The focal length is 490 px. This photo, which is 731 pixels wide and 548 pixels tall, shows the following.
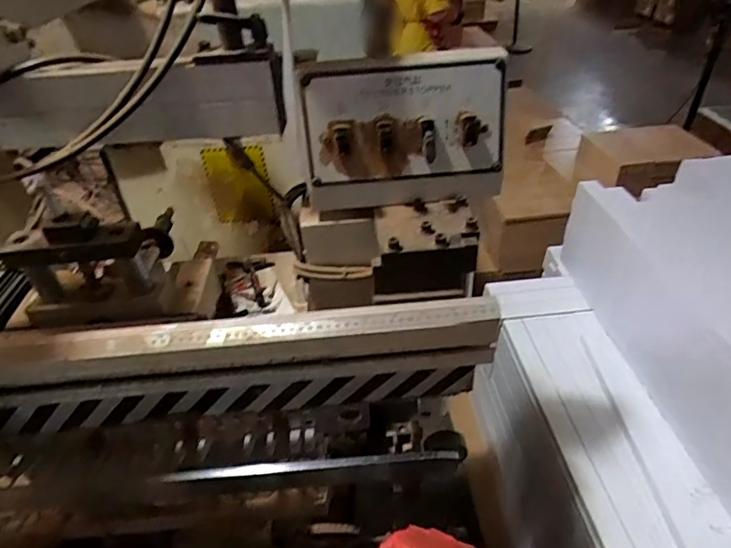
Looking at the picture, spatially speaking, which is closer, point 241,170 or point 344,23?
point 344,23

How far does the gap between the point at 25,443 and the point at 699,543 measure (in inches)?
41.02

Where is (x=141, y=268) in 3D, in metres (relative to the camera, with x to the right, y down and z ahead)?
(-0.369, -0.009, 0.816)

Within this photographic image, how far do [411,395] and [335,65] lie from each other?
388 mm

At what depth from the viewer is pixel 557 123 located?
2.178 m

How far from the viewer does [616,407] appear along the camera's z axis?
100.6 cm

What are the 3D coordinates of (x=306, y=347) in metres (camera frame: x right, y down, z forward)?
(-0.065, 0.081, 0.537)

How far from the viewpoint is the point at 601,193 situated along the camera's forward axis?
3.985 ft

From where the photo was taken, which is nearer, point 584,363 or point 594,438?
point 594,438

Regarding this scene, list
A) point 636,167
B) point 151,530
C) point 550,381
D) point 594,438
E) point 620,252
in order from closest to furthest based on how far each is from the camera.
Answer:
point 151,530 → point 594,438 → point 550,381 → point 620,252 → point 636,167

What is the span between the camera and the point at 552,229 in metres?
1.691

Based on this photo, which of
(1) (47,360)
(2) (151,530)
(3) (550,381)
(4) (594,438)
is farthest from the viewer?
(3) (550,381)

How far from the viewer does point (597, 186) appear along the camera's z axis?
1214 millimetres

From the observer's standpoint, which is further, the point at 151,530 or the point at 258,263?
the point at 258,263

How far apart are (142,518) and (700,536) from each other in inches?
35.83

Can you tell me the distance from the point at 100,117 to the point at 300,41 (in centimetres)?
65.3

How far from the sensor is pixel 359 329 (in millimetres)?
531

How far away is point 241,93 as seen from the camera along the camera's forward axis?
0.539m

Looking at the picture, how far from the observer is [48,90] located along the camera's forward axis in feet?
1.748

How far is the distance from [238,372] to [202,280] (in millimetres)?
382

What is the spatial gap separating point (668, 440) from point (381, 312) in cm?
76.5

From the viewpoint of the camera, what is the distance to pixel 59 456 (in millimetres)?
683

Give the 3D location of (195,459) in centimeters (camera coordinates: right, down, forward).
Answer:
(-23.4, 25.6, 67.9)
